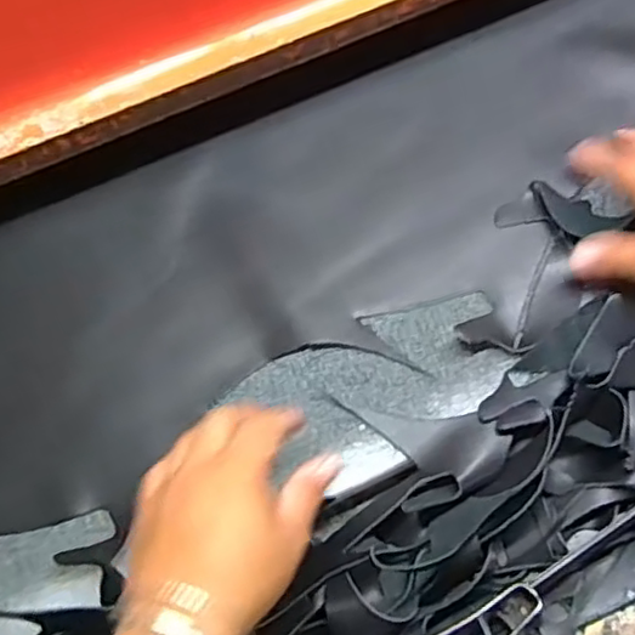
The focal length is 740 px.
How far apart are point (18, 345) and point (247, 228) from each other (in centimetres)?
17.8

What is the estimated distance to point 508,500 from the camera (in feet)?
1.474

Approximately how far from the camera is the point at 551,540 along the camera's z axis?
0.453 meters

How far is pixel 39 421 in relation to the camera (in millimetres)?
529

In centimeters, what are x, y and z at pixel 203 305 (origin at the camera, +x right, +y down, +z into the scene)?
(-7.7, -0.7, 53.2)

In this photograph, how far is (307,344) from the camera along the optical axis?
1.681 ft

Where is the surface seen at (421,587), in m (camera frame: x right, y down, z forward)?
(0.065, 0.171, 0.447)

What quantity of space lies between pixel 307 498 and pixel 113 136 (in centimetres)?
28.6

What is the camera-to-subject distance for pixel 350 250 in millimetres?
531

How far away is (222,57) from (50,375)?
245 millimetres

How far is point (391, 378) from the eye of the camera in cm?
49.8

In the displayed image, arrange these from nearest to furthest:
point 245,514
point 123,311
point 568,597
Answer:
point 245,514
point 568,597
point 123,311

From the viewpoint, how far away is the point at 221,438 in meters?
0.390

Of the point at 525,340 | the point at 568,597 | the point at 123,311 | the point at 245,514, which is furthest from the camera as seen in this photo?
the point at 123,311

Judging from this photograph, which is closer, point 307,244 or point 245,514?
point 245,514

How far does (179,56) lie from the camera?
52.2cm

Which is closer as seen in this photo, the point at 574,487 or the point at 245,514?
the point at 245,514

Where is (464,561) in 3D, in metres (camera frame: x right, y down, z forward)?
(0.093, 0.157, 0.452)

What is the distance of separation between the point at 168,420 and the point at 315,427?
100 millimetres

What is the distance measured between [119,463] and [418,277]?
9.38 inches

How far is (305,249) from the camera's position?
0.532 m

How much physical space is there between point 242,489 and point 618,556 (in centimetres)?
26.0

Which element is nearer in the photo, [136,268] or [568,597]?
[568,597]
